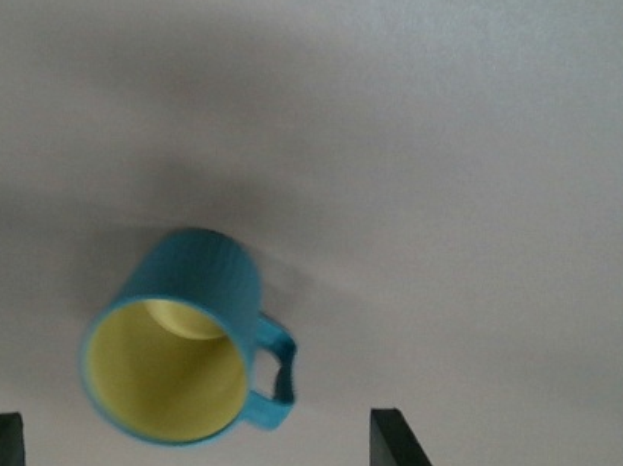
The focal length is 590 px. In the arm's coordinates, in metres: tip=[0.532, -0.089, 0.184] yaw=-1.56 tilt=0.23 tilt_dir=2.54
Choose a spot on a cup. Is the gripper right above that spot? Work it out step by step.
Cup: pixel (169, 349)
Where the gripper would land: (256, 214)
Error right in the image: about -0.051 m
Error up in the image: about -0.081 m
Image right, in the arm's axes = (cos(yaw), sin(yaw)) = (cos(-1.56), sin(-1.56)) = (0.011, -1.000)
Image up, in the arm's axes = (-sin(yaw), cos(yaw)) = (1.000, 0.011)
Move = error right * image right + error up * image up = -0.051 * (0.011, -1.000) + (-0.081) * (1.000, 0.011) = (-0.082, 0.050) m
Target = tip + move = (0.532, -0.089) + (-0.082, 0.050) = (0.450, -0.039) m
Length of the move = sqrt((-0.082)^2 + 0.050^2) = 0.096 m
Lined up (within 0.02 m)? 0.096 >= 0.02, so no
